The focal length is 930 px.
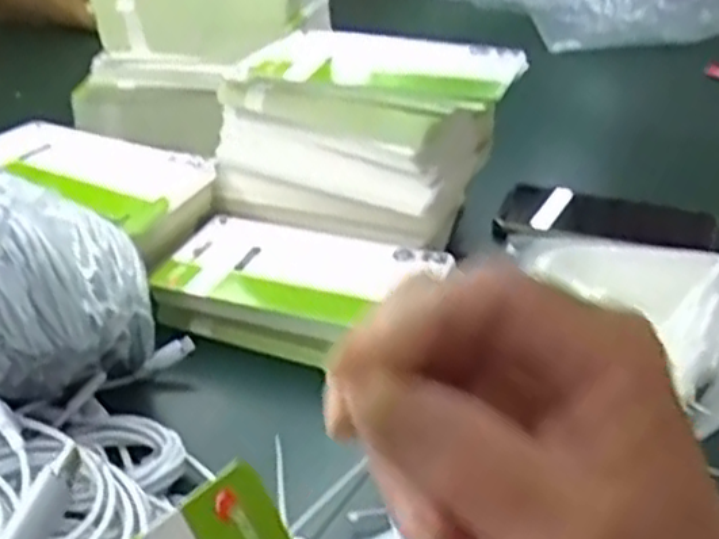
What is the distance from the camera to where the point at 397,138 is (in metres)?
0.607

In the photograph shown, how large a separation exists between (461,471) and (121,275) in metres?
0.338

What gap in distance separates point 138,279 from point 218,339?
0.307 feet

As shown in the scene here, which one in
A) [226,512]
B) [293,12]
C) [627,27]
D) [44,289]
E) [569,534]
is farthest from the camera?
[627,27]

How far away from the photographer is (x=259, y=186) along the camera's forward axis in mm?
680

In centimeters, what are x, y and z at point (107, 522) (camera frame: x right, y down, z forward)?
(-11.7, 11.7, 42.8)

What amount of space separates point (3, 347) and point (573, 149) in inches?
33.29

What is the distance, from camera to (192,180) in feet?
2.171

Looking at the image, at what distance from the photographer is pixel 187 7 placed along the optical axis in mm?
747

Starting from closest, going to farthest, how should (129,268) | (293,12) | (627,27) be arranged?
(129,268) < (293,12) < (627,27)

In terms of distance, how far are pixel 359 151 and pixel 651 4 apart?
0.592 m

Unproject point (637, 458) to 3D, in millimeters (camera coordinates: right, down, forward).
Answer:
(68, 46, 229)

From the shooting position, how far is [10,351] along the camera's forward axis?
44.6 cm

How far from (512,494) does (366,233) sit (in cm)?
44.9

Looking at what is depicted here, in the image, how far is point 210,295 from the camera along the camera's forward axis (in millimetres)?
583

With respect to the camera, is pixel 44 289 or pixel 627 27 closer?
pixel 44 289

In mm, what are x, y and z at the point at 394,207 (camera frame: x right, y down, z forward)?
(24, -42, 633)

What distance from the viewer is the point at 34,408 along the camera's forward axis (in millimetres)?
529

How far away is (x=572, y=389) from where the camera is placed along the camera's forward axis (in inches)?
9.24

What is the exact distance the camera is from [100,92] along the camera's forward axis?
31.06 inches

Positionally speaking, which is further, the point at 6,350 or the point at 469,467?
the point at 6,350

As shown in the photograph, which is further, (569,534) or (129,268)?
(129,268)

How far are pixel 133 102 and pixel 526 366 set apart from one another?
619 millimetres
